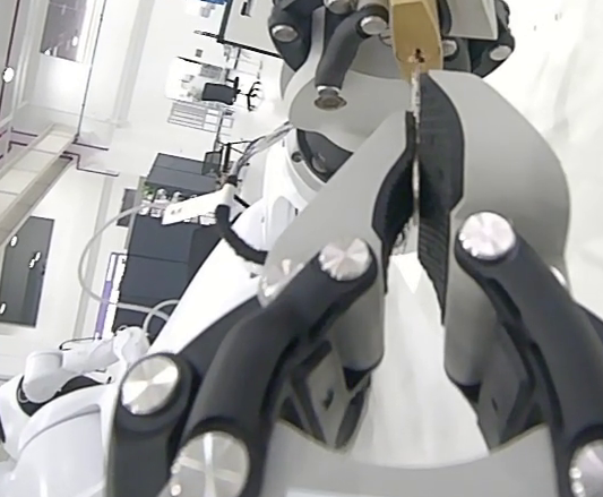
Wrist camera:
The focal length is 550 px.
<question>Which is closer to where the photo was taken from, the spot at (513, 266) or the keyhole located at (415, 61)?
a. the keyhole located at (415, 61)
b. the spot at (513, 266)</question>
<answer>b. the spot at (513, 266)</answer>
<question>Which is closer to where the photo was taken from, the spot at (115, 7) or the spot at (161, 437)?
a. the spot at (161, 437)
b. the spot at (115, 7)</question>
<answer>a. the spot at (161, 437)</answer>
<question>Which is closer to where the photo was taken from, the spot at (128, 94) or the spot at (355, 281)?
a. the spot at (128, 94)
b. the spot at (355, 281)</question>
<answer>b. the spot at (355, 281)</answer>
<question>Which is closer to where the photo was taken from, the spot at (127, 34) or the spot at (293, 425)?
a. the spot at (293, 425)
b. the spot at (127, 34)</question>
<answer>a. the spot at (293, 425)</answer>
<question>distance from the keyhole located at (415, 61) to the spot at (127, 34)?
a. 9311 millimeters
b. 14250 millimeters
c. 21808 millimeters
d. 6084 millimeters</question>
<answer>d. 6084 millimeters</answer>
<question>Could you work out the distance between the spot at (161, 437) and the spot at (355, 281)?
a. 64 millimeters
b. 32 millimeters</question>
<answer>b. 32 millimeters</answer>
